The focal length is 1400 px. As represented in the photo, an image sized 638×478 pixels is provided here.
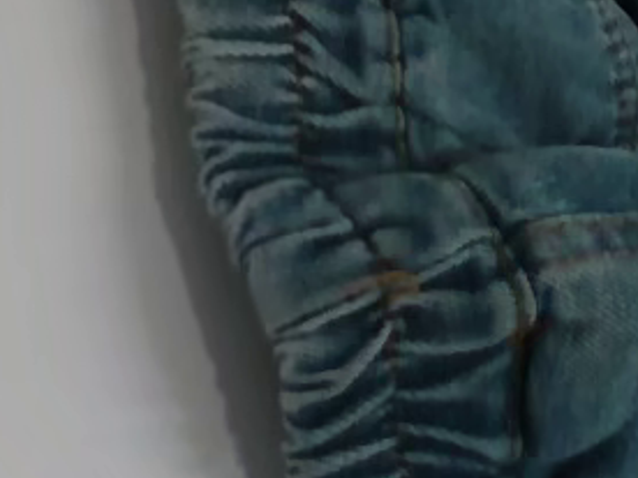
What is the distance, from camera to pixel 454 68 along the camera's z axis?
0.256 metres

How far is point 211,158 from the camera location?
0.226 m

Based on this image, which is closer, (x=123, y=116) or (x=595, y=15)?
(x=123, y=116)

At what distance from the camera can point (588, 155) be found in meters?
0.252

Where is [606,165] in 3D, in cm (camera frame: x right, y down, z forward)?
(5.2, -1.3, 25.3)

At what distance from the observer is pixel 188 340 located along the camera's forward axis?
0.225 m

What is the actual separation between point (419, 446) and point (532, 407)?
0.023 metres

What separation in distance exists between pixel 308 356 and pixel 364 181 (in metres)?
0.032

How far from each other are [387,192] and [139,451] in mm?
57

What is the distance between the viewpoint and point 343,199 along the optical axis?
0.745ft

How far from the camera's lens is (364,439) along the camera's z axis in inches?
8.70

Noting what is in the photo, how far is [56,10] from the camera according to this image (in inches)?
8.95

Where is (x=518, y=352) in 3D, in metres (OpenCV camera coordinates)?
(0.033, 0.019, 0.232)

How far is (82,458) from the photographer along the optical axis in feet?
0.680

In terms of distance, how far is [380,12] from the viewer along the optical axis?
0.247 meters

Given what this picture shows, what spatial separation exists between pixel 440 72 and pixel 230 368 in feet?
0.222

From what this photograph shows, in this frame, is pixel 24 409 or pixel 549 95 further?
pixel 549 95

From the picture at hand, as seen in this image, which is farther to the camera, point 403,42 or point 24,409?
point 403,42

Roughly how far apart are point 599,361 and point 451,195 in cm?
3.9

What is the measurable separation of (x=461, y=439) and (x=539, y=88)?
77 mm

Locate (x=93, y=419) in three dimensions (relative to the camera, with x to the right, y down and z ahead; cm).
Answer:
(-3.3, 2.7, 21.0)
